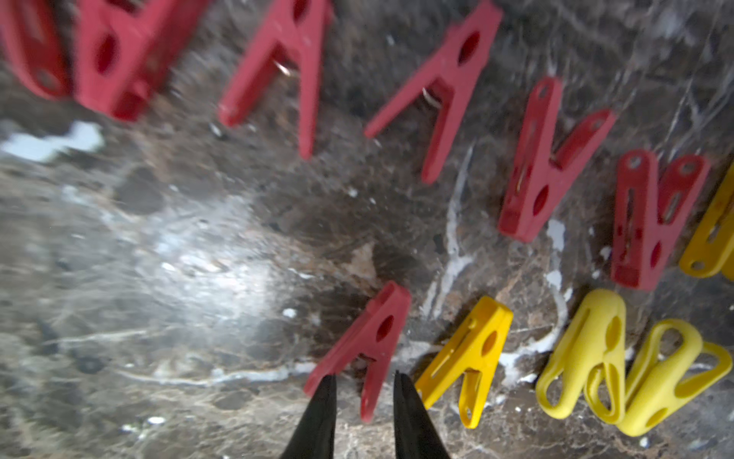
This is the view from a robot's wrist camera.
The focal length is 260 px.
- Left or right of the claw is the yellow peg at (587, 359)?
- right
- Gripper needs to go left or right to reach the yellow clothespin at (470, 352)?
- right
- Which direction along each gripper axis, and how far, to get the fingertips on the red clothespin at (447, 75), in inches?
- 1.1 inches right, 3.7 inches up, 1.4 inches forward
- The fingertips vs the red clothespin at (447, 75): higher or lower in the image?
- lower
